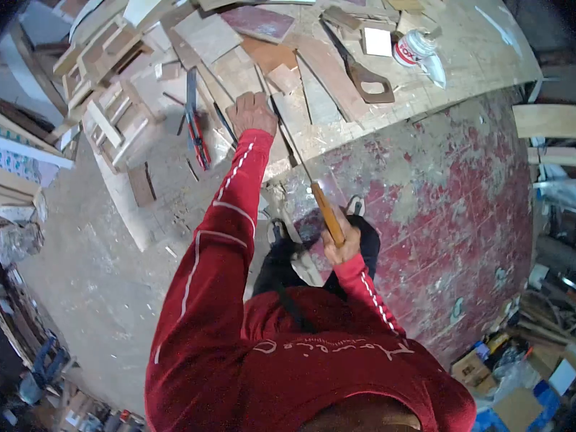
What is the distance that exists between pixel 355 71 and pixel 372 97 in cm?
8.0

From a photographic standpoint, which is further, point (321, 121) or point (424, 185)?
point (424, 185)

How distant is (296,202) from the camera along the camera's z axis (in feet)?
3.74

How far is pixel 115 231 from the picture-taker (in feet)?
4.07

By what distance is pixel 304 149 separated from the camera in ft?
1.66

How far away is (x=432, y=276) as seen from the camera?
1.31 meters

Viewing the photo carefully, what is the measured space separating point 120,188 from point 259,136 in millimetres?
426

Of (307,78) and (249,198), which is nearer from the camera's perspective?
(249,198)

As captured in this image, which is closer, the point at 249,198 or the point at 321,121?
the point at 249,198

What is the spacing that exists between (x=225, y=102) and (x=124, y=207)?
398 mm

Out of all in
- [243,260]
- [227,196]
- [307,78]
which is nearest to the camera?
[243,260]

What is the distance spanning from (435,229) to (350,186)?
2.302ft

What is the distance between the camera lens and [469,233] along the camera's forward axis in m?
1.27

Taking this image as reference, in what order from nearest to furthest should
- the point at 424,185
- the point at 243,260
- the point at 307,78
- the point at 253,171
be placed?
the point at 243,260, the point at 253,171, the point at 307,78, the point at 424,185

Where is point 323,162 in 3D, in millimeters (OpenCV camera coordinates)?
(187, -278, 1126)

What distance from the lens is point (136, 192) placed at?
49.7 centimetres

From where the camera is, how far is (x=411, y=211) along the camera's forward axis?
1.19 metres

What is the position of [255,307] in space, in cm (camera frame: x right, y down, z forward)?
(-7.9, 22.4, 50.6)

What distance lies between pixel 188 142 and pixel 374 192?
3.237ft

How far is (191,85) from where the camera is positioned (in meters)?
0.44

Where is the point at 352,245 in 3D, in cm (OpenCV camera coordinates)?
(12.6, 5.6, 41.5)

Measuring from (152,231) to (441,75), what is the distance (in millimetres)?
942

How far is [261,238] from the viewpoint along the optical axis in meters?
1.30
